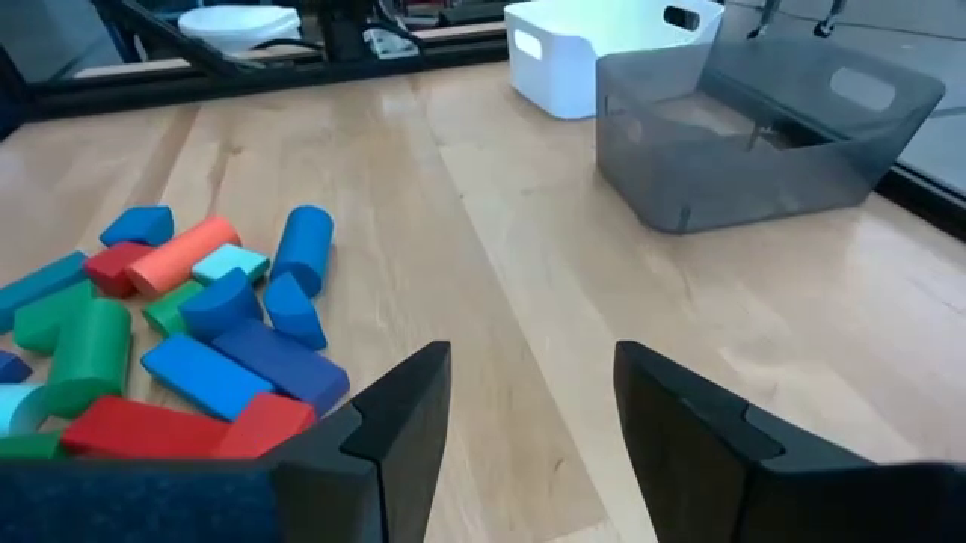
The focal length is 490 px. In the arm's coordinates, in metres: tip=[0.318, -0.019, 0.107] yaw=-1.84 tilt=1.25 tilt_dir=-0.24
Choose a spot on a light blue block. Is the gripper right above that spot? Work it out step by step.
Light blue block: pixel (233, 257)
Spot straight below the gripper: below the picture
Error right in the picture: about -0.179 m
Error up in the picture: about 0.174 m
Picture right, in the arm's axes = (cos(yaw), sin(yaw)) = (cos(-1.84), sin(-1.84)) = (-0.266, -0.964)
Picture up, in the arm's axes = (-sin(yaw), cos(yaw)) = (0.964, -0.266)
Move = error right * picture right + error up * picture up = -0.179 * (-0.266, -0.964) + 0.174 * (0.964, -0.266) = (0.215, 0.126) m
New position = tip + move = (0.318, -0.019) + (0.215, 0.126) = (0.533, 0.107) m
Length of the move = sqrt(0.215^2 + 0.126^2) = 0.249 m
Lined up (within 0.02 m)? 0.249 >= 0.02, so no
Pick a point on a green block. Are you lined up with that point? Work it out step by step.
Green block: pixel (38, 317)
Spot straight below the gripper: below the picture
Error right in the picture: about -0.268 m
Error up in the picture: about 0.122 m
Picture right, in the arm's axes = (cos(yaw), sin(yaw)) = (cos(-1.84), sin(-1.84)) = (-0.266, -0.964)
Picture up, in the arm's axes = (-sin(yaw), cos(yaw)) = (0.964, -0.266)
Move = error right * picture right + error up * picture up = -0.268 * (-0.266, -0.964) + 0.122 * (0.964, -0.266) = (0.189, 0.226) m
New position = tip + move = (0.318, -0.019) + (0.189, 0.226) = (0.507, 0.207) m
Length of the move = sqrt(0.189^2 + 0.226^2) = 0.295 m
Lined up (within 0.02 m)? 0.295 >= 0.02, so no
